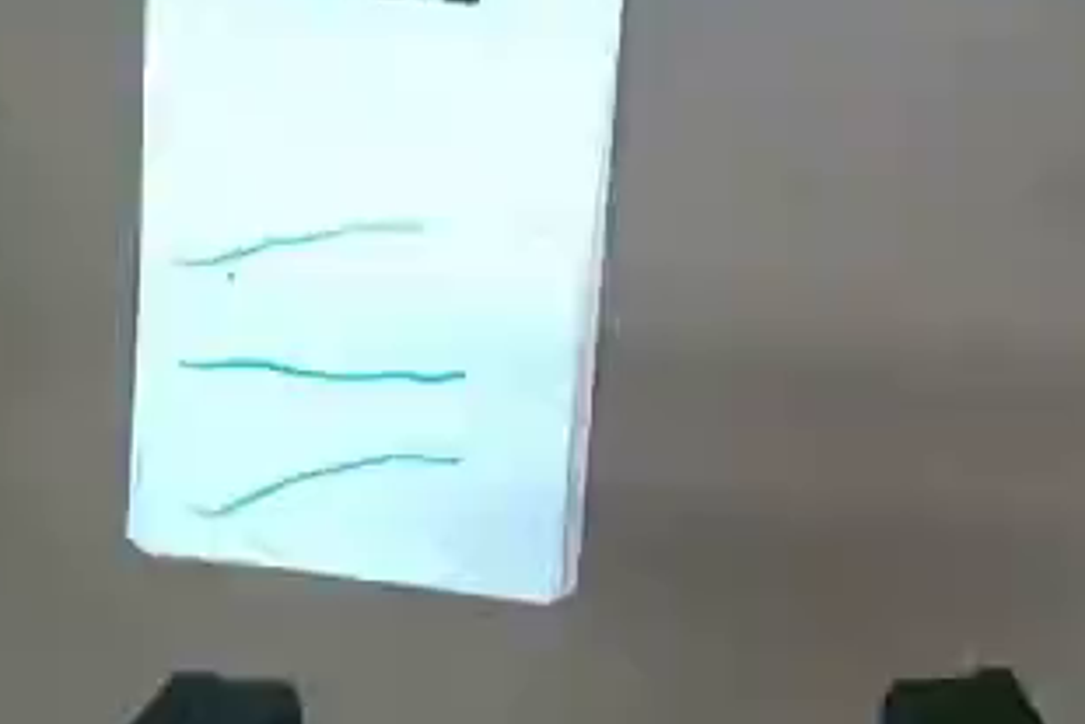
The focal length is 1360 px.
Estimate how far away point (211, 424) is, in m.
0.658
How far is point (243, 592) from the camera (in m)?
0.672
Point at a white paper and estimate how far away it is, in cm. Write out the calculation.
Location: (376, 169)
Opposite edges: (141, 241), (598, 278)
Size in pixels = sqrt((598 - 141)**2 + (278 - 241)**2) = 458 px
Physical size ~ 22.0 cm
Distance from the camera = focal length * physical size / size in pixels = 1360 * 22.0 / 458 = 65.3 cm
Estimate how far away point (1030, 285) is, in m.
0.623
